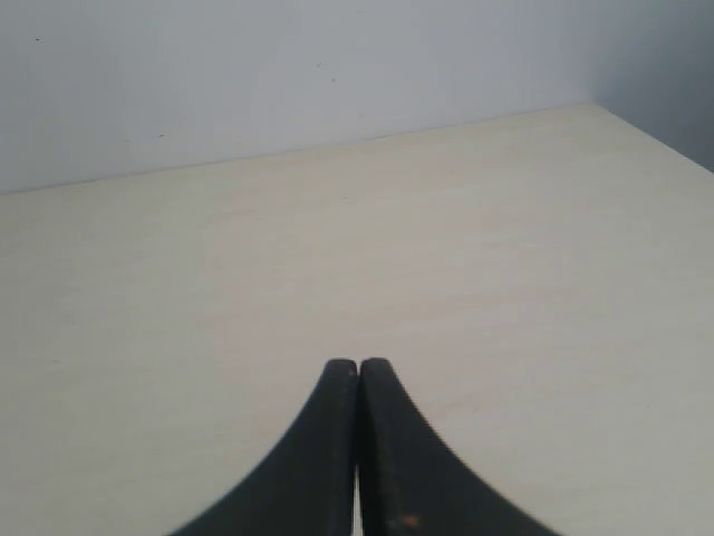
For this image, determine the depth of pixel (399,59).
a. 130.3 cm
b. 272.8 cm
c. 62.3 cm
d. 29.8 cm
c

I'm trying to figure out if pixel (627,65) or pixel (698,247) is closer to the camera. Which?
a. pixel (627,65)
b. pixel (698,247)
b

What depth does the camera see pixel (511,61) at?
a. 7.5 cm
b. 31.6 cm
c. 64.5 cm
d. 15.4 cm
c

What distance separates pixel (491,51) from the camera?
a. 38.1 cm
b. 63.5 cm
b

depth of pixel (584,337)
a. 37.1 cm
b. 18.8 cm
a

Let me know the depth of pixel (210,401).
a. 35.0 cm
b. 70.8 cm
a

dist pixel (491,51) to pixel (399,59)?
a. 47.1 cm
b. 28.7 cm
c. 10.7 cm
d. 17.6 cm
c

